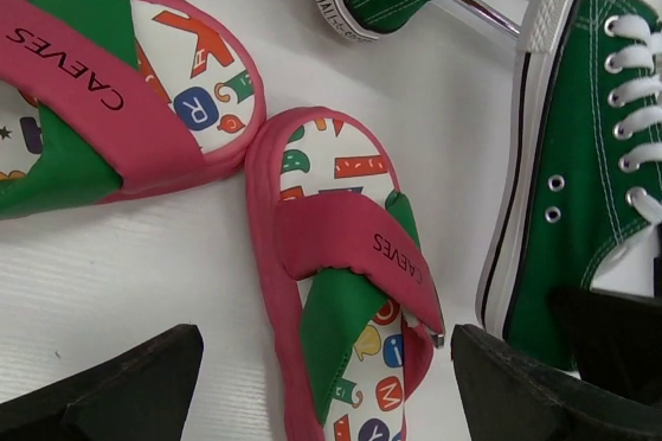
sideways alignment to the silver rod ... right 116 mm
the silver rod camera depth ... 345 mm
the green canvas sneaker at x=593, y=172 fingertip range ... 190 mm
